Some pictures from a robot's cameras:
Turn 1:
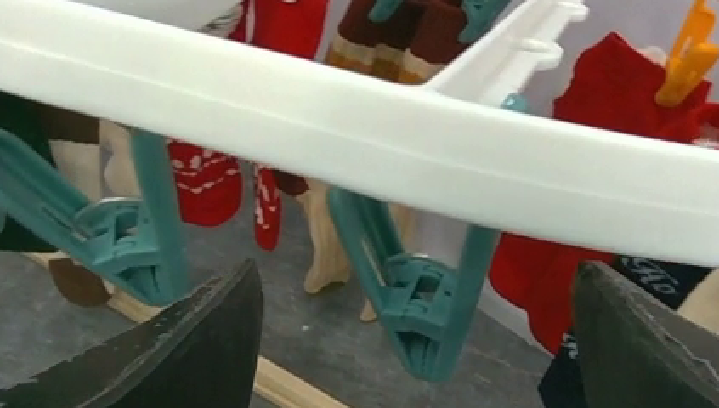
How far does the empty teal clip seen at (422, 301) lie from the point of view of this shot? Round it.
6 inches.
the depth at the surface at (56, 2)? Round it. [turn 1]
5 inches.
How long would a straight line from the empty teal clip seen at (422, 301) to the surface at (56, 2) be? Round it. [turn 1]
4 inches.
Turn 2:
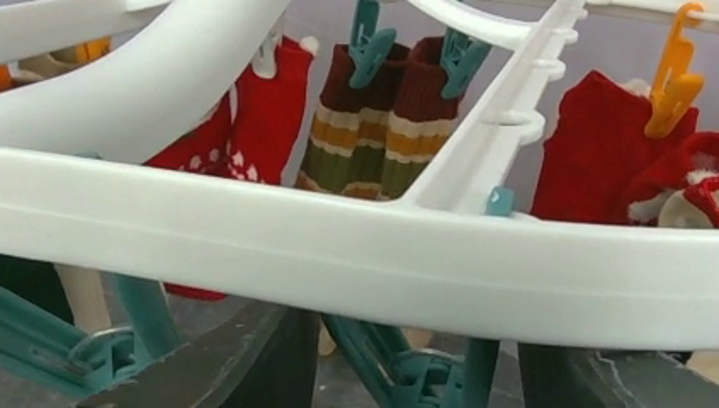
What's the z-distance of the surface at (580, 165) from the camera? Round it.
17 inches.
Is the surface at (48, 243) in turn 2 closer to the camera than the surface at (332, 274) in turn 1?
Yes.
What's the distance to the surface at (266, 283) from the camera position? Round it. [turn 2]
4 inches.
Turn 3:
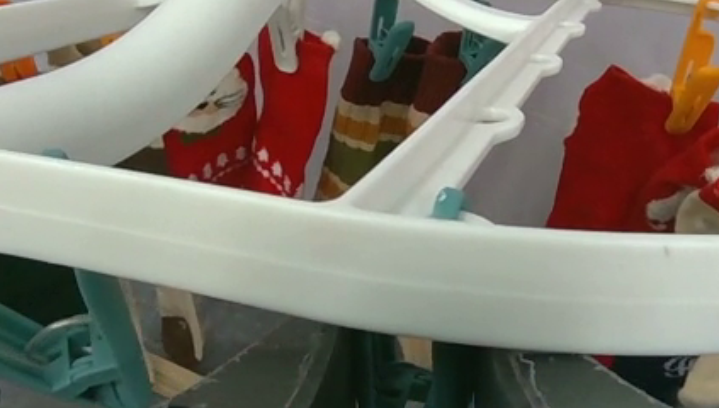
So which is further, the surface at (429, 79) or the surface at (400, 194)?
The surface at (429, 79).
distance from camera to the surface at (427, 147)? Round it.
5 inches.
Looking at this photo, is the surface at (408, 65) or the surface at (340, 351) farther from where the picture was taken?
The surface at (408, 65).
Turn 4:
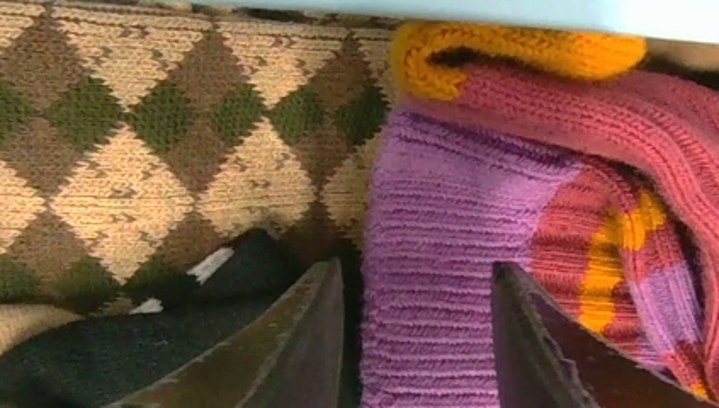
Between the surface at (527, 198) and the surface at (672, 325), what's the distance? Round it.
2 inches.
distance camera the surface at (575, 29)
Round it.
3 inches.
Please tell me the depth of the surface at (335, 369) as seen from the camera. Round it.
5 inches.
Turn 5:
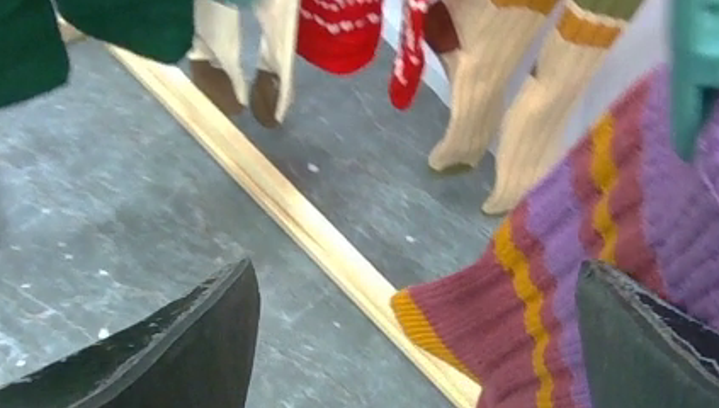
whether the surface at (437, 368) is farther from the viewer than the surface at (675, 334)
Yes.
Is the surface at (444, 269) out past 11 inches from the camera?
Yes.
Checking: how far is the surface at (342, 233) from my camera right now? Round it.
23 inches.
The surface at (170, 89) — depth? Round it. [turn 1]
5 inches.
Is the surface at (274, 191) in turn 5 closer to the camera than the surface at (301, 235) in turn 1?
Yes.
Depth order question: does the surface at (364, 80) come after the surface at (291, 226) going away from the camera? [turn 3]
Yes.
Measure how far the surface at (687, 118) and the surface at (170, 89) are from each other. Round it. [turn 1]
12 inches.
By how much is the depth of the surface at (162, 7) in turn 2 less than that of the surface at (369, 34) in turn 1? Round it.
6 inches.
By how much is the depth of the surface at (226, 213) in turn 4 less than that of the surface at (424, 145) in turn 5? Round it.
19 inches.
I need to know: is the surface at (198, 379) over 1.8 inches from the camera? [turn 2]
Yes.
